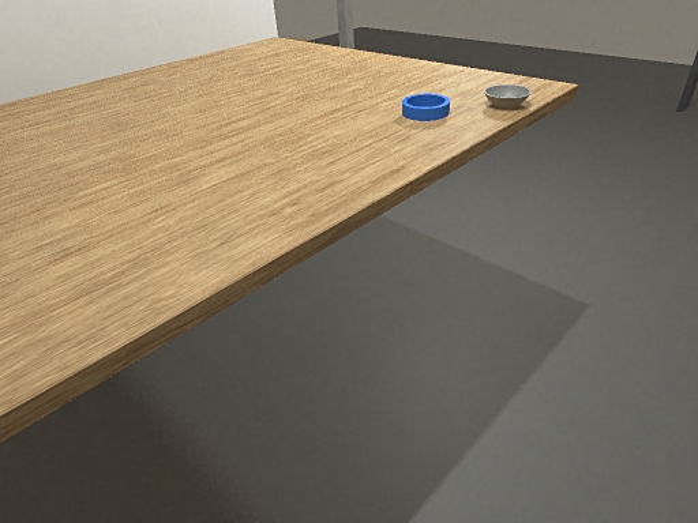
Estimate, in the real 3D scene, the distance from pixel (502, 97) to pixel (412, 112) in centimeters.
21.1
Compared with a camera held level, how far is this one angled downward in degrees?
36
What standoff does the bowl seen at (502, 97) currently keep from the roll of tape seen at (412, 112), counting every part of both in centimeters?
7.3
